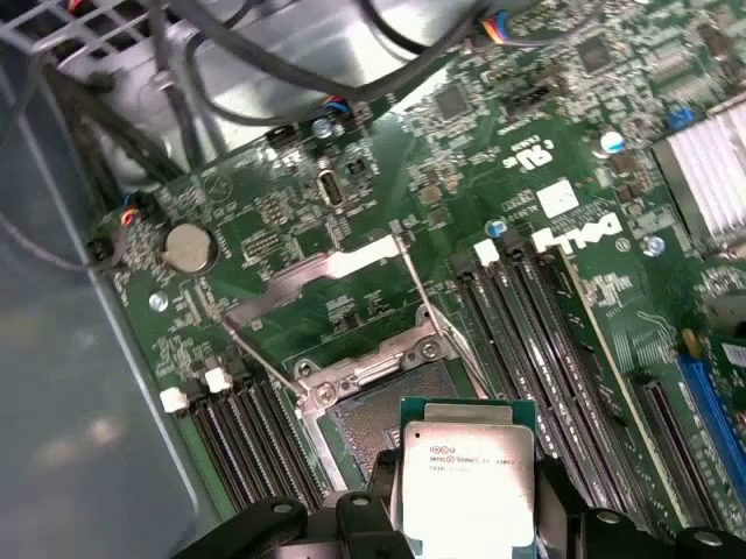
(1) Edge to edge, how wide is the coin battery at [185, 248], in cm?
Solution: 2.2
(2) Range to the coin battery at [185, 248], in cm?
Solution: 19.0
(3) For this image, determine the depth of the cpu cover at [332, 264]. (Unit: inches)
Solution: 7.5
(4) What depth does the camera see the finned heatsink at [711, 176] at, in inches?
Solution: 6.7
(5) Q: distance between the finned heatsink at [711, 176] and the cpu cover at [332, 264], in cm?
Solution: 14.7
